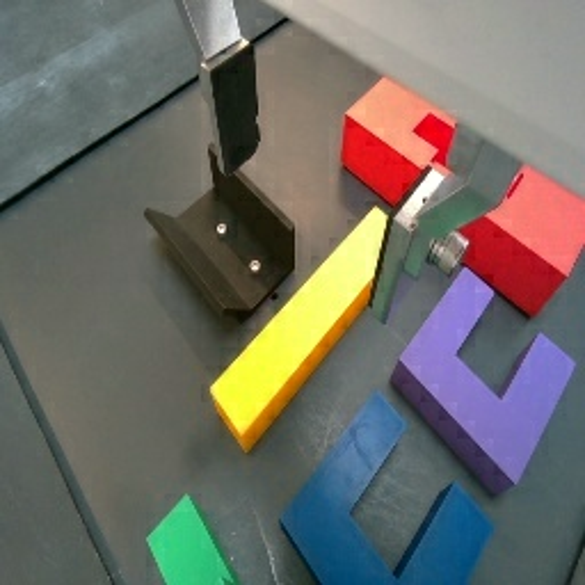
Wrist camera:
**What's the depth of the point at 467,524 in this frame? Use a full sentence.**
The range from the camera to the point at 467,524 is 22.9cm.

**Tell me if the point at 378,478 is nearer to the camera than 40cm.**
Yes

**Is the distance from the camera to the point at 115,446 greater than the distance to the point at 241,282?**
No

**how far the point at 561,378 from the point at 467,524
Use a full sentence.**
The distance of the point at 561,378 from the point at 467,524 is about 12.3cm.

**What's the distance between the point at 115,446 and the point at 378,478? Tell me briefly.**
Straight-line distance, the point at 115,446 to the point at 378,478: 20.7cm.

**Tell me: the point at 561,378 or the point at 293,69, which is nearer the camera? Use a full sentence.**
Looking at the point at 561,378 and the point at 293,69, the camera sits closer to the point at 561,378.

**the depth at the point at 222,494? Use a full sentence.**
The point at 222,494 has a depth from the camera of 26.6cm.

